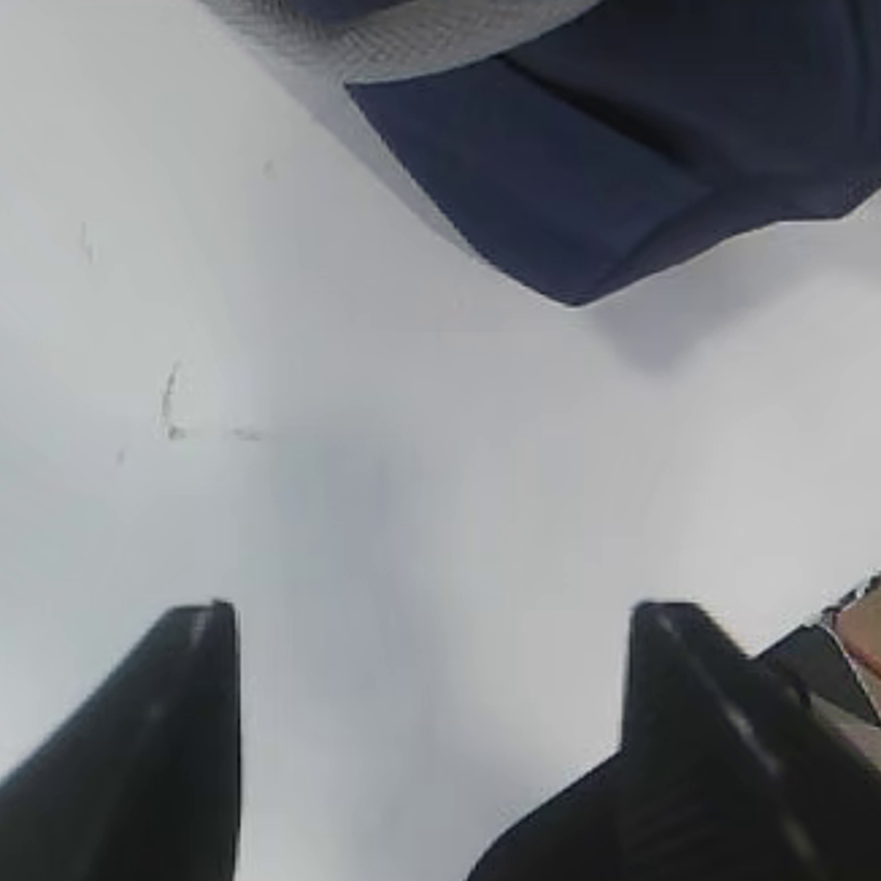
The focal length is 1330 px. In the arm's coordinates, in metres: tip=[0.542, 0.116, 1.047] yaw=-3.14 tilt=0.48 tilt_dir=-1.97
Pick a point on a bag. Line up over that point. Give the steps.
Bag: at (628, 20)
Where the gripper would land: (239, 526)
Gap right in the picture ≈ 0.051 m
Gap up in the picture ≈ 0.094 m
Picture right, in the arm's axes = (cos(yaw), sin(yaw)) = (cos(-3.14), sin(-3.14)) = (-1.000, -0.002)
Picture up, in the arm's axes = (-sin(yaw), cos(yaw)) = (0.002, -1.000)
Move = gap right × picture right + gap up × picture up = 0.051 × (-1.000, -0.002) + 0.094 × (0.002, -1.000) = (-0.051, -0.094) m
Target = tip + move = (0.542, 0.116) + (-0.051, -0.094) = (0.491, 0.022) m
Length of the move = √((-0.051)² + (-0.094)²) = 0.107 m
Lined up already (within 0.02 m)? 0.107 ≥ 0.02, so no
